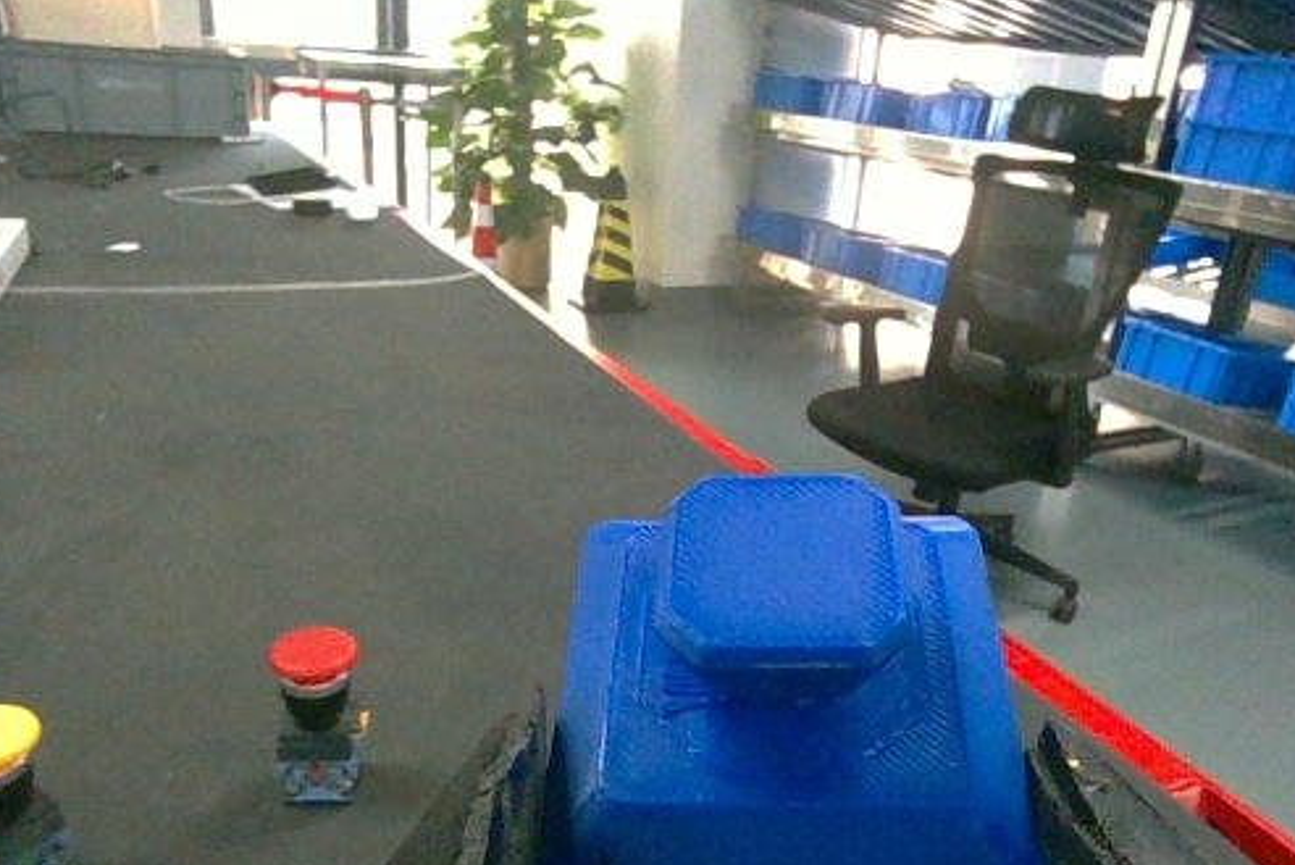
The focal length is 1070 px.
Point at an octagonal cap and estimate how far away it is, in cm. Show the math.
Pixel: (781, 603)
Edge pixels: (660, 587), (902, 587)
Size in the image = 902 - 660 = 242 px
True size ≈ 1.9 cm
Depth = focal length · true size / size in the image = 1070 · 1.9 / 242 = 8.4 cm
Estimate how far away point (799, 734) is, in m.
0.088
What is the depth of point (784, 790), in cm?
8.5
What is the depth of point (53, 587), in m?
0.656
